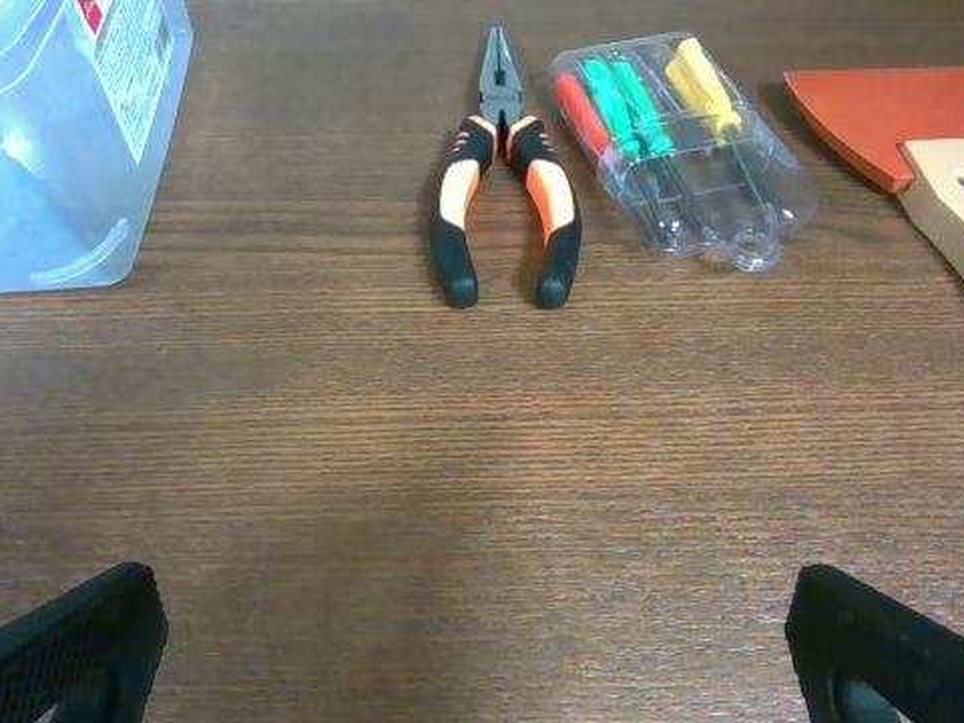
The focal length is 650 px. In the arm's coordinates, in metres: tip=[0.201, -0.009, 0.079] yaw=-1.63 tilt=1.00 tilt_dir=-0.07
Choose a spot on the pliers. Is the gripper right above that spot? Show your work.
Pliers: at (499, 129)
Going straight down, the gripper lands at: (465, 679)
Offset right in the picture ≈ 0.010 m
Offset up in the picture ≈ 0.213 m
Picture right, in the arm's axes = (cos(yaw), sin(yaw)) = (cos(-1.63), sin(-1.63)) = (-0.059, -0.998)
Picture up, in the arm's axes = (-sin(yaw), cos(yaw)) = (0.998, -0.059)
Move = offset right · picture right + offset up · picture up = 0.010 · (-0.059, -0.998) + 0.213 · (0.998, -0.059) = (0.212, -0.023) m
New position = tip + move = (0.201, -0.009) + (0.212, -0.023) = (0.413, -0.032) m
Distance to move = √(0.212² + (-0.023)²) = 0.213 m
Lined up (within 0.02 m)? 0.213 ≥ 0.02, so no
